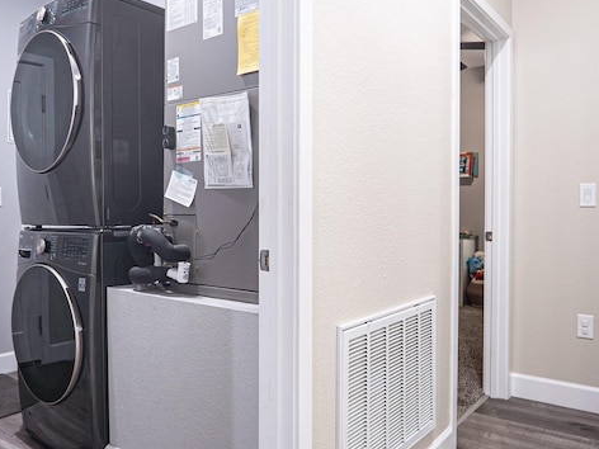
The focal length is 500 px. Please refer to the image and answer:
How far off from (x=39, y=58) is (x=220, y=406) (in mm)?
1587

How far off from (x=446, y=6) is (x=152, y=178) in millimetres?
1403

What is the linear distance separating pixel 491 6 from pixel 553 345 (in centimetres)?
181

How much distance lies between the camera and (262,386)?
53.4 inches

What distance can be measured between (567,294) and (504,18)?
152 cm

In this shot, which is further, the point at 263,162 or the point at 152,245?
the point at 152,245

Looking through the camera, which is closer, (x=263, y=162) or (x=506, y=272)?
(x=263, y=162)

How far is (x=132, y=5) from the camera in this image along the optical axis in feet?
6.67

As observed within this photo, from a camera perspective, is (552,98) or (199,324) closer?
(199,324)

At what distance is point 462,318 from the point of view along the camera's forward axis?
4.64m

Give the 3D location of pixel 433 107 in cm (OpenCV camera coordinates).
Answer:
(53, -46, 195)

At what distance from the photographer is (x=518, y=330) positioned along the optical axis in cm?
277

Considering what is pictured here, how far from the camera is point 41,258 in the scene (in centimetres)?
213

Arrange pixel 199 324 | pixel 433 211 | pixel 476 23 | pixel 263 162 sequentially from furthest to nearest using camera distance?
pixel 476 23 > pixel 433 211 > pixel 199 324 > pixel 263 162

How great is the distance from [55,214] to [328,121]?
130cm

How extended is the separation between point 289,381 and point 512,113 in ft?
6.98

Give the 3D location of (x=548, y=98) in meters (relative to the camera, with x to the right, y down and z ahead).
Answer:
(1.35, -0.68, 2.64)

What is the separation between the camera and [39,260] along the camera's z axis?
7.00ft

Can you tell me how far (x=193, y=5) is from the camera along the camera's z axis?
1.74 meters

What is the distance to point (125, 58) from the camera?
201cm

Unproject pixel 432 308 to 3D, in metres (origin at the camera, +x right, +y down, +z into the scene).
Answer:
(0.51, 0.32, 1.91)

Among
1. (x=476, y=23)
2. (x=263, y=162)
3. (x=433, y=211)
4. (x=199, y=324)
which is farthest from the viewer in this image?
(x=476, y=23)

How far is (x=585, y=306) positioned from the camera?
2.56 meters
